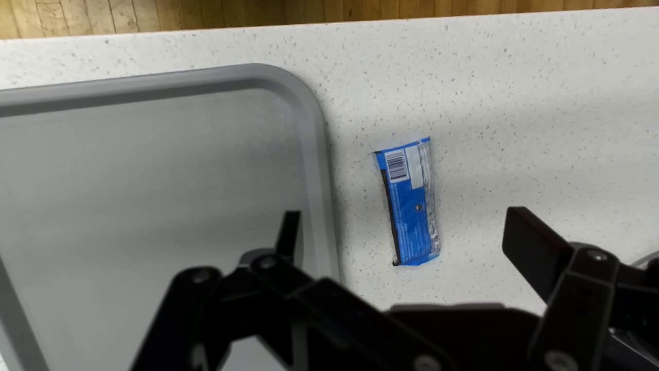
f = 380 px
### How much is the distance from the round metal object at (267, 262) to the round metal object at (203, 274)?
~0.7 in

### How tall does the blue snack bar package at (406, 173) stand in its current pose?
~0.7 in

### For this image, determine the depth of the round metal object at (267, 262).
~4.4 in

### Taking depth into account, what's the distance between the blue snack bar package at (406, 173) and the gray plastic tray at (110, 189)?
~10.3 in

